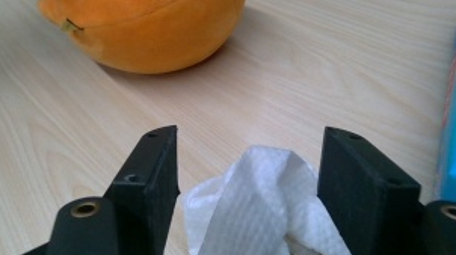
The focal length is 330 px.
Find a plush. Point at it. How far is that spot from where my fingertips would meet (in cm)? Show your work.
Where the fingertips would meet: pixel (242, 146), depth ≈ 11.2 cm
Plush: pixel (145, 2), depth ≈ 20.3 cm
Forward = object depth - fingertip depth = 20.3 - 11.2 = 9.1 cm
Right of the fingertips ≈ -5.3 cm
Down from the fingertips ≈ -8.4 cm
Total distance = √(forward² + right² + down²) = √(9.1² + (-5.3)² + (-8.4)²) = 13.5 cm
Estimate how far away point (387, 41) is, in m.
0.241
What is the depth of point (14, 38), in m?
0.361
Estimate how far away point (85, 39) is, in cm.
22.9
